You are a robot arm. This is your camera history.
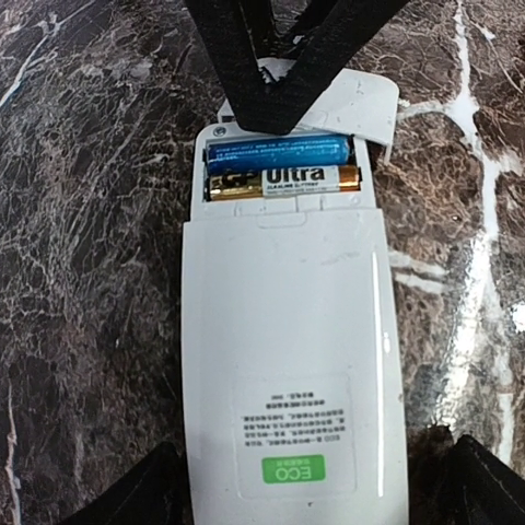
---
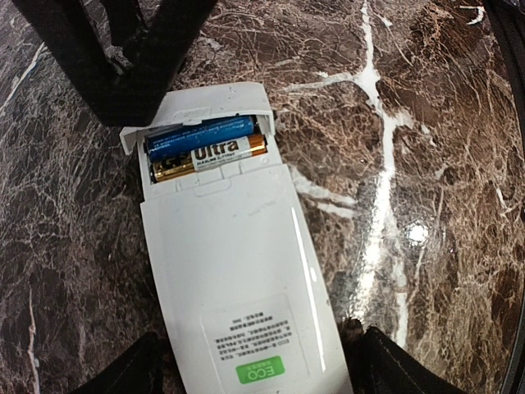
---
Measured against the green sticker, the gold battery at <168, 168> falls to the left in the image.
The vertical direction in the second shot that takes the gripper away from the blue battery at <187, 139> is down.
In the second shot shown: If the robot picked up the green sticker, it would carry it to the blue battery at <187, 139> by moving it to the left in the frame.
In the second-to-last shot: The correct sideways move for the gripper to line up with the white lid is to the right.
